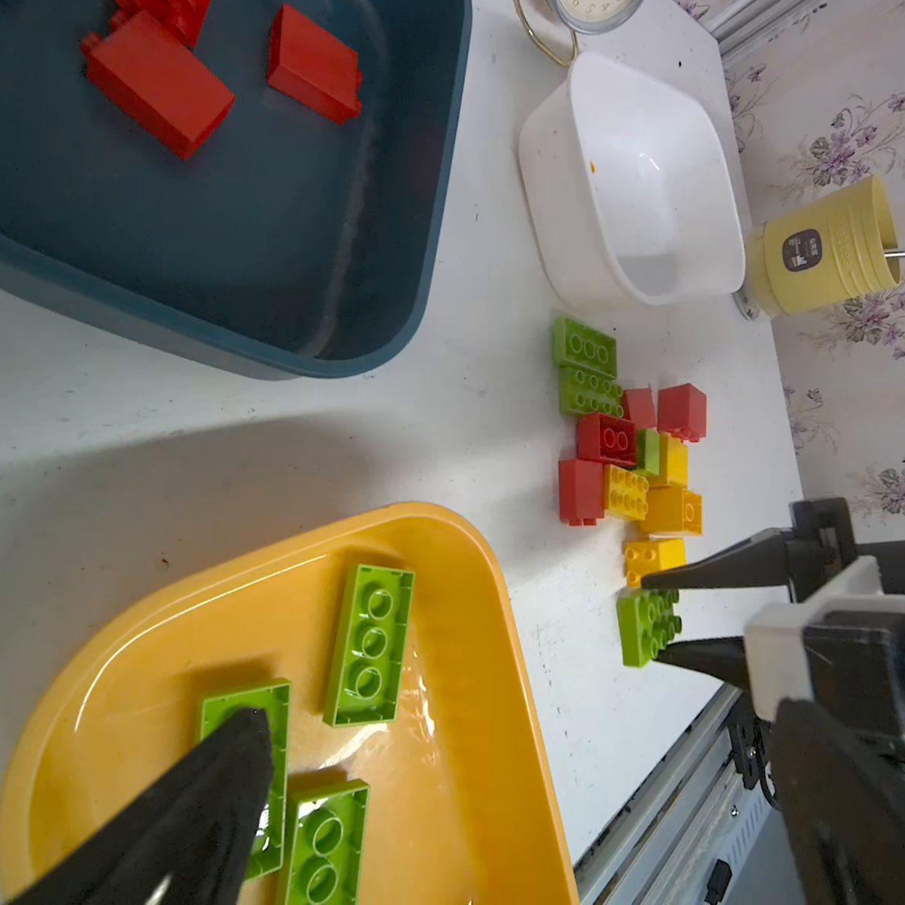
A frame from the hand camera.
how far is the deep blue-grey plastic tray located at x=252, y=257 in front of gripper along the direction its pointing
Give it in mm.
The deep blue-grey plastic tray located at x=252, y=257 is 184 millimetres ahead.
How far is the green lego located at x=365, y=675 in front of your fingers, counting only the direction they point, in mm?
Estimated 107 millimetres.
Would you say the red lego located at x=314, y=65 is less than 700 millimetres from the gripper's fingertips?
Yes
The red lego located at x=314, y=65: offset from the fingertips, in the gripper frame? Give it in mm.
In the tool frame, the offset from the fingertips to the red lego located at x=314, y=65 is 100 millimetres left, 125 millimetres up and 241 millimetres forward.
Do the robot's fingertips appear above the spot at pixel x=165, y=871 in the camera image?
Yes.
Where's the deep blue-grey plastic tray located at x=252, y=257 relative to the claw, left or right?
Easy: left.
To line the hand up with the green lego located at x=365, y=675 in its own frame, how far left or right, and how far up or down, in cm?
Aligning the claw with the green lego located at x=365, y=675 in gripper coordinates takes 7.3 centimetres left and 11.1 centimetres down.
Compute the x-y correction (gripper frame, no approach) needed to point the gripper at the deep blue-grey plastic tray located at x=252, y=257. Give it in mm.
Aligning the claw with the deep blue-grey plastic tray located at x=252, y=257 in the gripper's frame takes 121 millimetres left and 50 millimetres up.
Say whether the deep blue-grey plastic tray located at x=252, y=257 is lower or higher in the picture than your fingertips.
The deep blue-grey plastic tray located at x=252, y=257 is higher in the picture.
